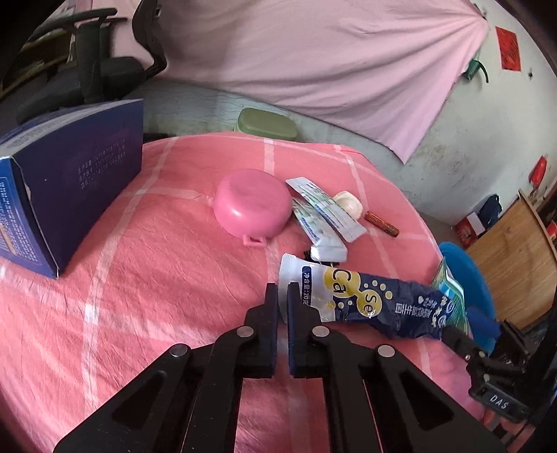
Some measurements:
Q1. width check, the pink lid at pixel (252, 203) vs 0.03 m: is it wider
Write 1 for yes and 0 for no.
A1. 1

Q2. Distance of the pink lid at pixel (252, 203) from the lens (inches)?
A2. The depth of the pink lid at pixel (252, 203) is 5.3 in.

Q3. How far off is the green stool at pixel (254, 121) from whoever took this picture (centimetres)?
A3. The green stool at pixel (254, 121) has a depth from the camera of 70.8 cm.

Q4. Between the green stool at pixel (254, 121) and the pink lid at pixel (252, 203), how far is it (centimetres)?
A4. The straight-line distance between the pink lid at pixel (252, 203) and the green stool at pixel (254, 121) is 70.2 cm.

